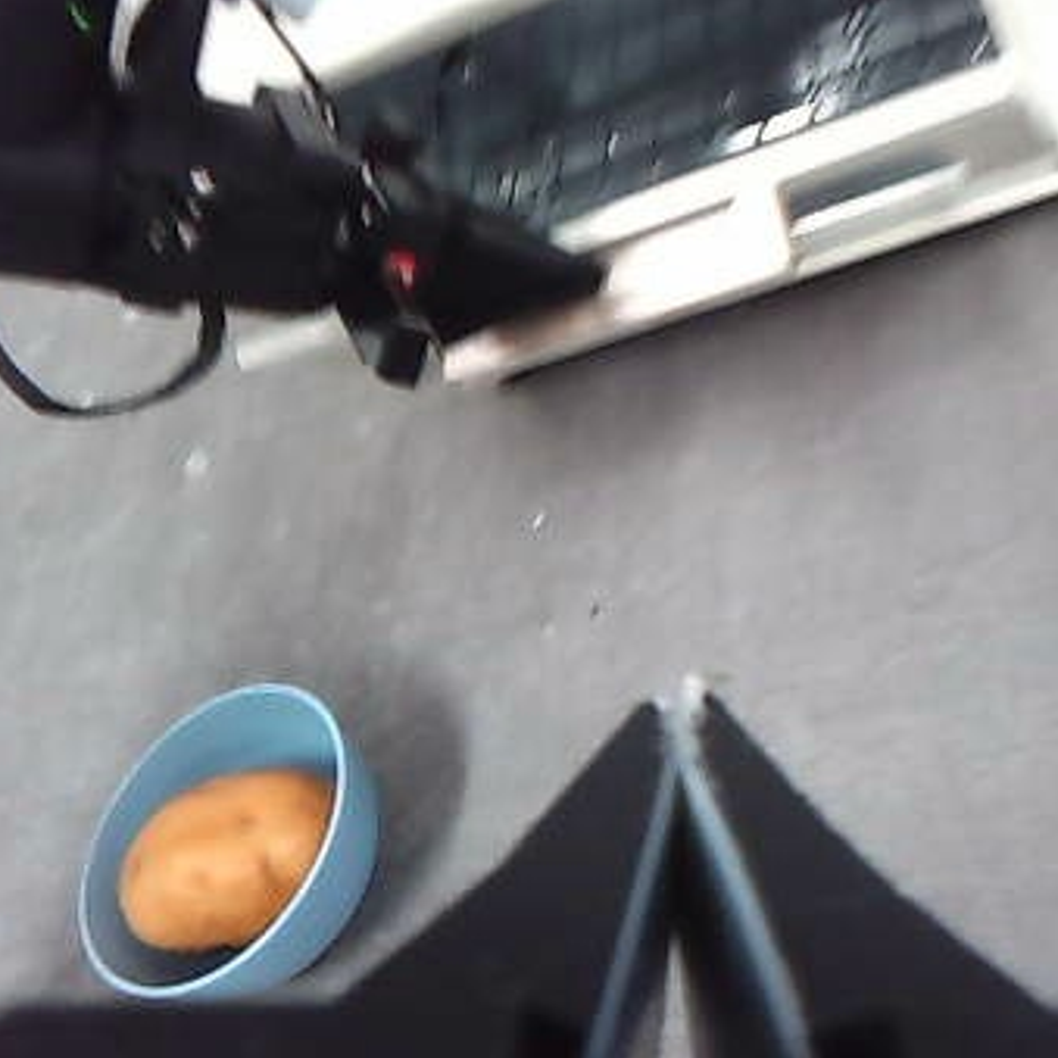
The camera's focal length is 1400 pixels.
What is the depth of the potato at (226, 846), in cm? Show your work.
True size ≈ 6.1 cm
Opposite edges: (226, 775), (226, 944)
Size in the image = 944 − 775 = 169 px
Depth = focal length × true size ÷ size in the image = 1400 × 6.1 ÷ 169 = 50.5 cm
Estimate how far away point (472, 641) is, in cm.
59.8
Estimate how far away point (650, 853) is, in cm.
10.0
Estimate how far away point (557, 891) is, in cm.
9.1
